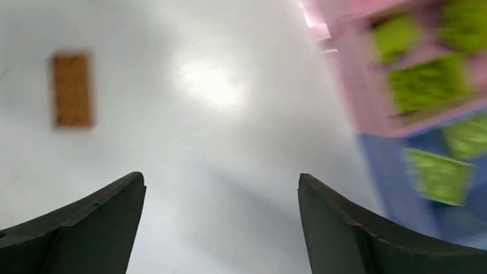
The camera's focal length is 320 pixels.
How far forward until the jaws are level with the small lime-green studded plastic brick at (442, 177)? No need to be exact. approx. 5 centimetres
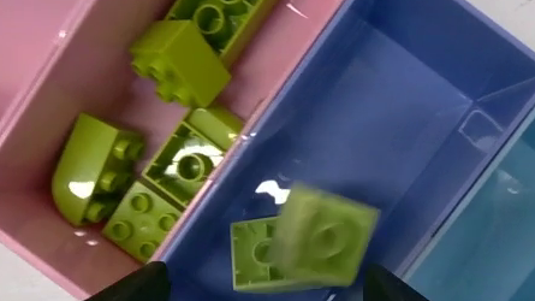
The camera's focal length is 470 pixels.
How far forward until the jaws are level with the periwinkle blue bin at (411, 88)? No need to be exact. approx. 11 centimetres
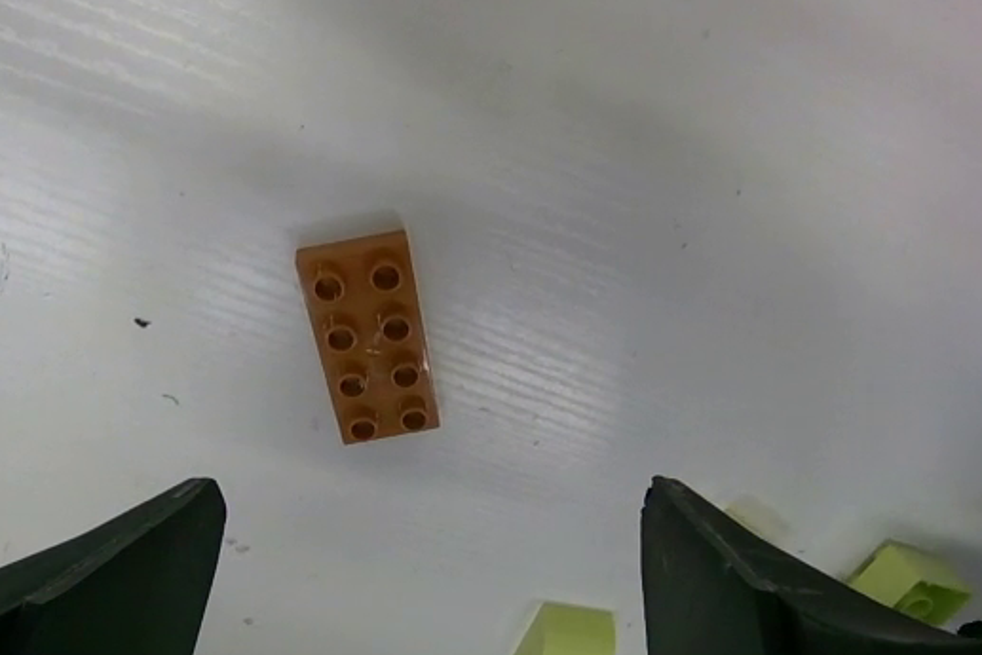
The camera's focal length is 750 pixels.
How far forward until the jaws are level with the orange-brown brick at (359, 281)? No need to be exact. approx. 8 centimetres
